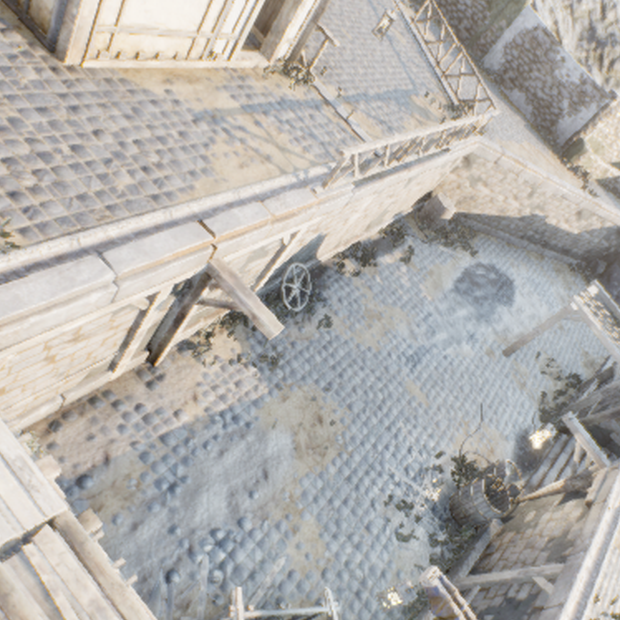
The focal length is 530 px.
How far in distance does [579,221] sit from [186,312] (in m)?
20.9

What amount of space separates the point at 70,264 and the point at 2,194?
3.98 feet

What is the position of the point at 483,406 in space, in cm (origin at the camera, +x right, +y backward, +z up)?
(516, -1504, -289)

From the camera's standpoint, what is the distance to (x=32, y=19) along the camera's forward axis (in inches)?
349

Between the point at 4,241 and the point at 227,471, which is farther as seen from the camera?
the point at 227,471

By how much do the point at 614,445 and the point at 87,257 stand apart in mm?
15671

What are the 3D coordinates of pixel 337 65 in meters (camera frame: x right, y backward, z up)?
(0.85, -15.13, 6.66)

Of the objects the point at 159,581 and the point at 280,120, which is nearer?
the point at 159,581

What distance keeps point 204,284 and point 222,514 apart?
13.1ft

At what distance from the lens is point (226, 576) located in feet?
28.3

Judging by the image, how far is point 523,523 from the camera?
37.7ft

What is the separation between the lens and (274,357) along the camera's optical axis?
12.0 m

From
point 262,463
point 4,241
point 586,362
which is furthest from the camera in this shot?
point 586,362

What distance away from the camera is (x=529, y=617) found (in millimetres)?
8055

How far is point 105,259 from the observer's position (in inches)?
270

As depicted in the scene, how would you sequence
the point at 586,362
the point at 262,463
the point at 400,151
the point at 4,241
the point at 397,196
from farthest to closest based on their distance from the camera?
the point at 586,362
the point at 397,196
the point at 400,151
the point at 262,463
the point at 4,241

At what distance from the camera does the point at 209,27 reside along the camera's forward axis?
1041 centimetres

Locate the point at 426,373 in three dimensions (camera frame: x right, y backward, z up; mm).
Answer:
(3357, -14639, -1838)

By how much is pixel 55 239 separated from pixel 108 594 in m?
4.10

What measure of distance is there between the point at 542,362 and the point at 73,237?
660 inches

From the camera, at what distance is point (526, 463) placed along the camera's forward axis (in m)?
14.6

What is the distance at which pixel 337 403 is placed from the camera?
1220 centimetres
